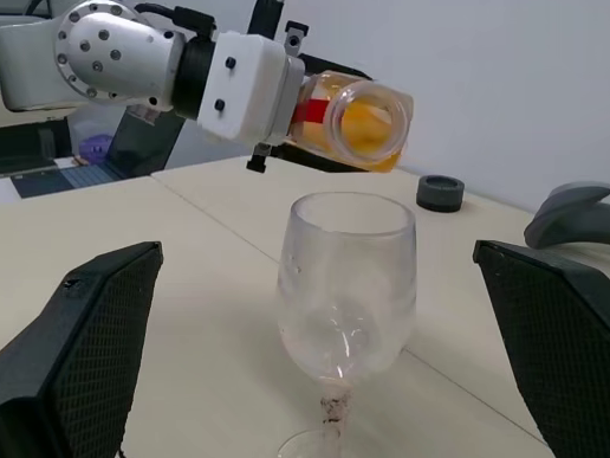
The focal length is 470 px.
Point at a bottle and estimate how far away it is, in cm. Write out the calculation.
Position in the image: (350, 120)
Edge pixels: (297, 103), (406, 137)
Apparent size = √((406 − 297)² + (137 − 103)²) = 114 px
Physical size ≈ 5.8 cm
Depth = focal length × physical size ÷ apparent size = 470 × 5.8 ÷ 114 = 23.9 cm
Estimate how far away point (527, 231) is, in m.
0.548
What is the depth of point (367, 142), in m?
0.233
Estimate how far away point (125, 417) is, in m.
0.078
